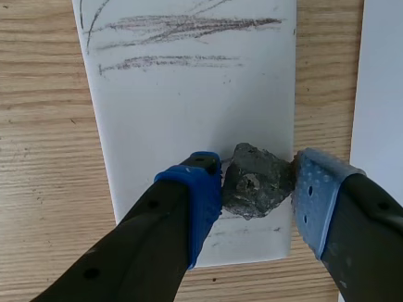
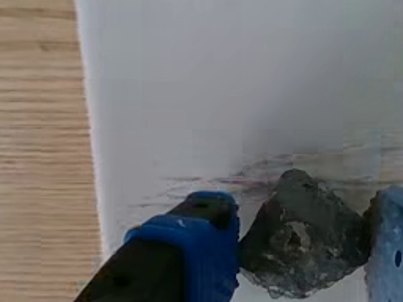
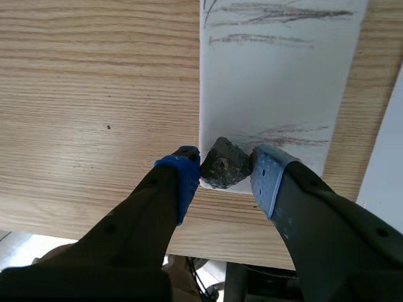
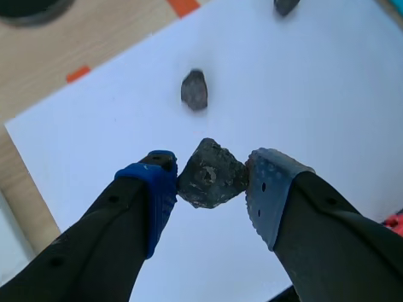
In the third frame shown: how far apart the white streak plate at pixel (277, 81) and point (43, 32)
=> 0.117 meters.
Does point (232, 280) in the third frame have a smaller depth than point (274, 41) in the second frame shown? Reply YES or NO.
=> NO.
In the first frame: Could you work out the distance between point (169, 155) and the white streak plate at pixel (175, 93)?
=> 0.020 meters.
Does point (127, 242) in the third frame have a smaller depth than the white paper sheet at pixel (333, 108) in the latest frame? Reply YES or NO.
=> YES.
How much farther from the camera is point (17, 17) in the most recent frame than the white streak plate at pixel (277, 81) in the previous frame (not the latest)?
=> 0.158 meters.
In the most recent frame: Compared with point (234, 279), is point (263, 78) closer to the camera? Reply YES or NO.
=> NO.
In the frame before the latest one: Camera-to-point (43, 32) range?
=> 0.123 meters.
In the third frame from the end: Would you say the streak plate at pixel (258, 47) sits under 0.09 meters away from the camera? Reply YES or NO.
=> NO.
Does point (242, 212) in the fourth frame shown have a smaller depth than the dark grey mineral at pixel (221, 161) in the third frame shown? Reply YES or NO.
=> NO.
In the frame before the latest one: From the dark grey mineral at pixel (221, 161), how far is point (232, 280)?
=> 0.438 meters.
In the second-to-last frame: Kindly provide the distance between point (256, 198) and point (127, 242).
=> 0.081 meters.
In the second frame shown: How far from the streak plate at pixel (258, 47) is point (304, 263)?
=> 0.045 meters.
